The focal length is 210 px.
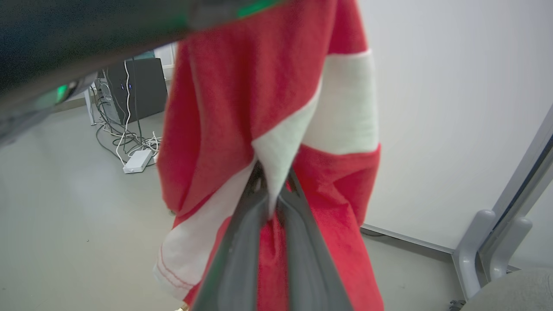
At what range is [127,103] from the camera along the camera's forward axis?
168.3cm

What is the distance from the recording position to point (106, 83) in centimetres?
150.8

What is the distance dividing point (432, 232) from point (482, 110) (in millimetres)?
366

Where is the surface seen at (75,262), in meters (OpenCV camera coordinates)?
(-0.646, 0.352, 0.652)

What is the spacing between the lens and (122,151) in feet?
4.23

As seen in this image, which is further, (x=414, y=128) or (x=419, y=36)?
(x=414, y=128)

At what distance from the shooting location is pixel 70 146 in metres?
1.37

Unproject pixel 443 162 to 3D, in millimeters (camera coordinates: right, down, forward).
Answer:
(423, 21, 517)

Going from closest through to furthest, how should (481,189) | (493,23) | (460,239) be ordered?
(493,23)
(481,189)
(460,239)

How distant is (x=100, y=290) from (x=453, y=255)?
1031mm

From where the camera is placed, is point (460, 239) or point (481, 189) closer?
point (481, 189)

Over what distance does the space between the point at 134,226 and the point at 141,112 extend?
4.548 feet

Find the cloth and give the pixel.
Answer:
(268, 108)

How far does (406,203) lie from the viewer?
603mm

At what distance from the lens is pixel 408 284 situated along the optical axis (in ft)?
1.95

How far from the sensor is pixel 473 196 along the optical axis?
0.52 m

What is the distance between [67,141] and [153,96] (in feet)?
2.44

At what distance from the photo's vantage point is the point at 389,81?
1.630 feet
